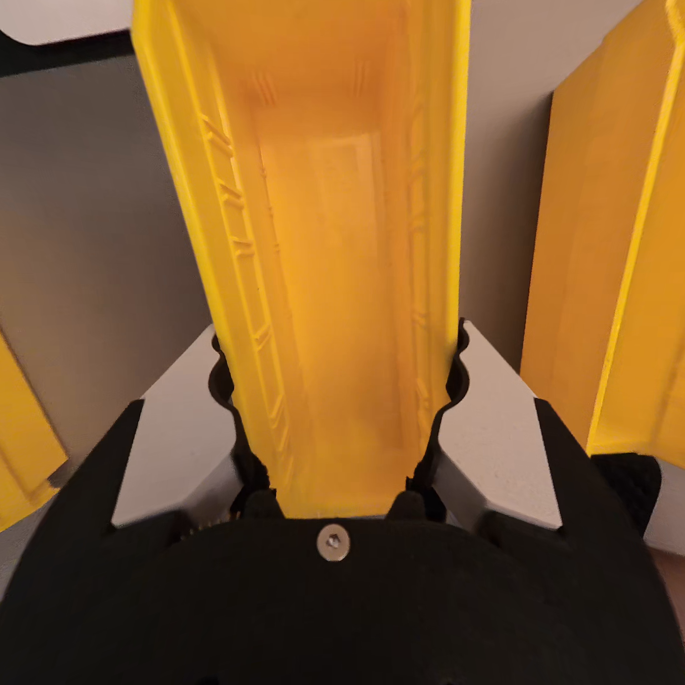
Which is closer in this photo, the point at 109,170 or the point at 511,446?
the point at 511,446

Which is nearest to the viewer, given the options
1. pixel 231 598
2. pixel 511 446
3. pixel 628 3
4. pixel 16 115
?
pixel 231 598

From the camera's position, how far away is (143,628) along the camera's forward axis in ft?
0.135

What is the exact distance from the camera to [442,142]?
0.105 metres

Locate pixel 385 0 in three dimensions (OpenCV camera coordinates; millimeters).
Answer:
(17, -140, 117)

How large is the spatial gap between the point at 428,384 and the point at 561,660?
0.110 metres

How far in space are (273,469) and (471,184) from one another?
0.816 feet

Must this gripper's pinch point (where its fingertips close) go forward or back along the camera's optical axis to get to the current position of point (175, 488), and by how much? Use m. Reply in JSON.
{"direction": "back", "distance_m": 0.090}

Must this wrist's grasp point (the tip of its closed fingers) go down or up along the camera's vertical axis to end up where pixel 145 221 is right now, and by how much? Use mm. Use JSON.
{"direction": "up", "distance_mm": 87}

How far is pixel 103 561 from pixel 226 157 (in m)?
0.150

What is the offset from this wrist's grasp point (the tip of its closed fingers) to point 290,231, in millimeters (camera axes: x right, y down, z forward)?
(-33, -59, 37)

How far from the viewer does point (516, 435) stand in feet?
0.241

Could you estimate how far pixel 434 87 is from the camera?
0.349ft

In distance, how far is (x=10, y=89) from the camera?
0.213 meters

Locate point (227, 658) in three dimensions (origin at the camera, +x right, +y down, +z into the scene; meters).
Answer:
(-0.015, 0.043, 0.039)

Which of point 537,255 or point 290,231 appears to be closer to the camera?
point 290,231

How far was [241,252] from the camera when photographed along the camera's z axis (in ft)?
0.448

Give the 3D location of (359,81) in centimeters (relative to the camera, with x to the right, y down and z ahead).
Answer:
(0.9, -14.1, 15.6)

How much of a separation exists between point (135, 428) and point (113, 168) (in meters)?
0.256

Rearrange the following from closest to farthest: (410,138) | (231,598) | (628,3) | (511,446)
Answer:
1. (231,598)
2. (511,446)
3. (410,138)
4. (628,3)

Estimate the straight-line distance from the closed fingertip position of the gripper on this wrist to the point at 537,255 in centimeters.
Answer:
18.6

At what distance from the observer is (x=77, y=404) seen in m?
0.301

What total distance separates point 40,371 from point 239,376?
1.004ft

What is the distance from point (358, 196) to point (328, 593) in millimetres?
191

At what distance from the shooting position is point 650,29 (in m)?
0.129

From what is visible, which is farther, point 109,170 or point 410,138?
point 109,170

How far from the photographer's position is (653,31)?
0.417 feet
